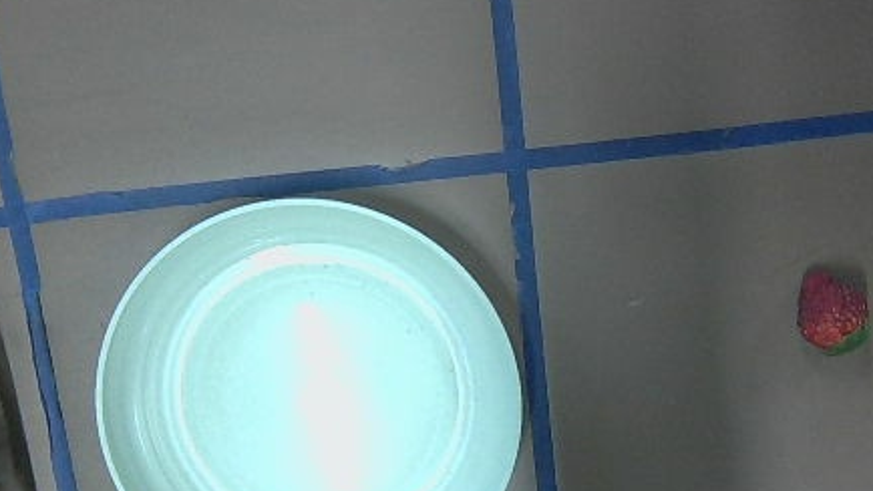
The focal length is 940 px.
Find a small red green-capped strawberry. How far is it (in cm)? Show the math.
Pixel: (829, 312)
Opposite edges: (832, 274), (832, 355)
Size in the image = 355 - 274 = 81 px
Physical size ≈ 3.9 cm
Depth = focal length × physical size / size in the image = 940 × 3.9 / 81 = 45.3 cm
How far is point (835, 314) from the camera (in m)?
0.430
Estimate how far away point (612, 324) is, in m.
0.457
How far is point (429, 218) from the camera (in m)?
0.447
